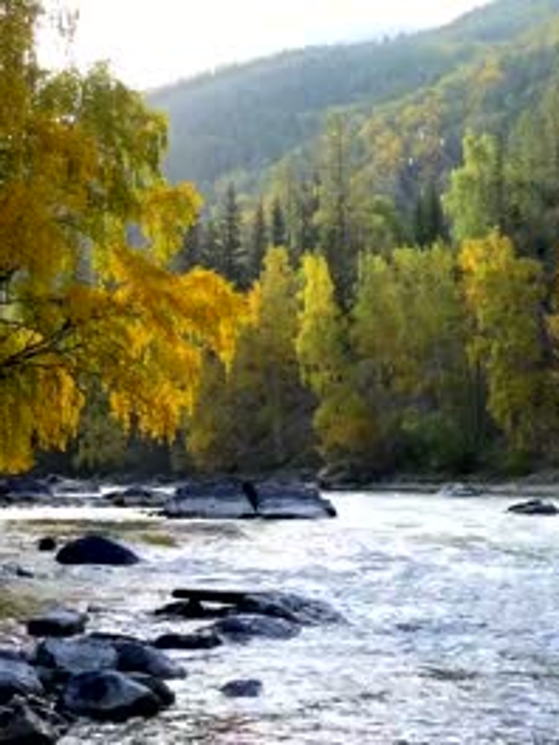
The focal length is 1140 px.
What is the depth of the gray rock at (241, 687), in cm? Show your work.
Edge pixels: (219, 687), (262, 687)
Physical size ≈ 32.8 cm
Apparent size = 262 - 219 = 43 px
Distance = focal length · physical size / apparent size = 1140 · 32.8 / 43 = 869.6 cm
